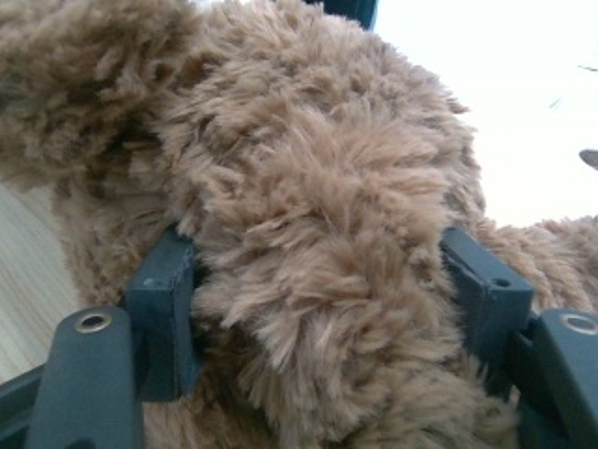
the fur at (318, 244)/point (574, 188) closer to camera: the fur at (318, 244)
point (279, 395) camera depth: 7 cm
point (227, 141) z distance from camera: 8 cm
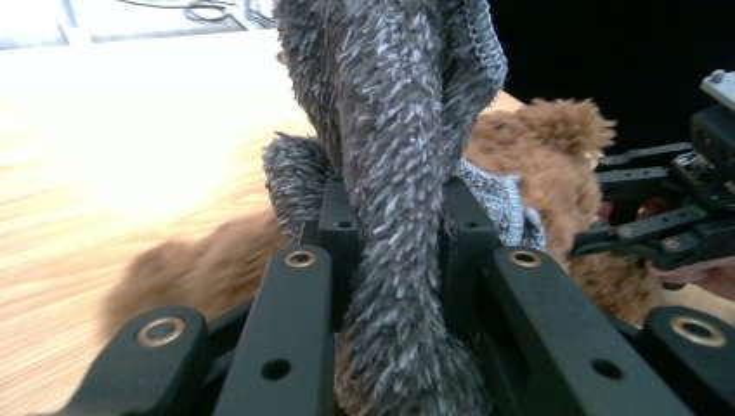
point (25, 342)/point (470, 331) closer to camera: point (470, 331)
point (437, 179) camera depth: 9 cm
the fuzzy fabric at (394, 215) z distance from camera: 8 cm
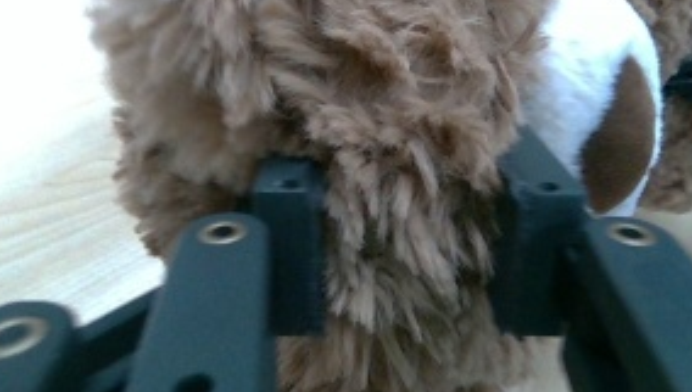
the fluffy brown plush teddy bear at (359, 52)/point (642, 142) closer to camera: the fluffy brown plush teddy bear at (359, 52)
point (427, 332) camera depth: 9 cm
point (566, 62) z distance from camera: 10 cm
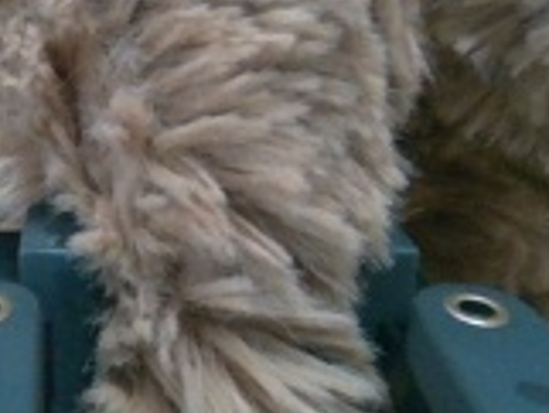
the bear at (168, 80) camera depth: 8 cm
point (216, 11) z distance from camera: 8 cm
